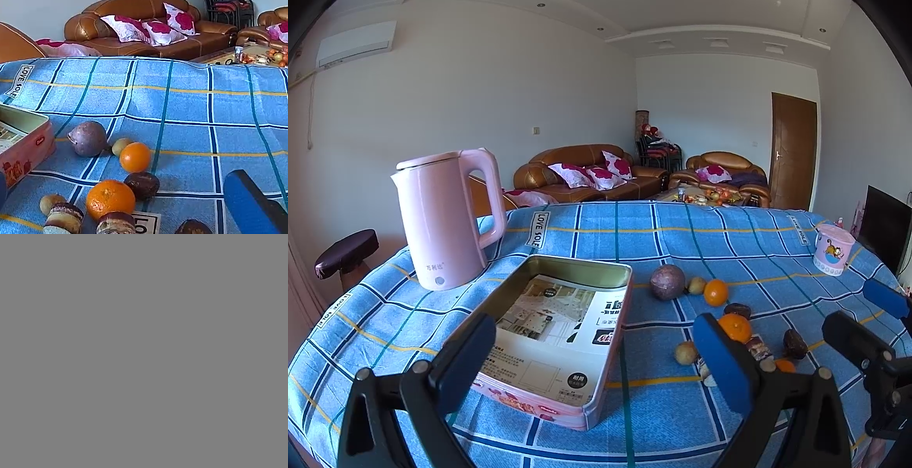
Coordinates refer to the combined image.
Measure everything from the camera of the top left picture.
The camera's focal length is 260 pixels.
Input: Out of the blue checked tablecloth located at column 196, row 109 and the purple passion fruit located at column 87, row 138, which is closer in?
Output: The purple passion fruit.
Input: If I'm looking through this camera, how far away is the spot at pixel column 133, row 124? (Unit: centimetres) Round it.
Output: 41 centimeters.
Input: Depth estimate for the spot at pixel column 265, row 25, please. (Unit: centimetres) Round it.
Output: 334 centimeters.
Input: What's the camera depth reading for the spot at pixel column 7, row 22? (Unit: centimetres) Round it.
Output: 209 centimeters.
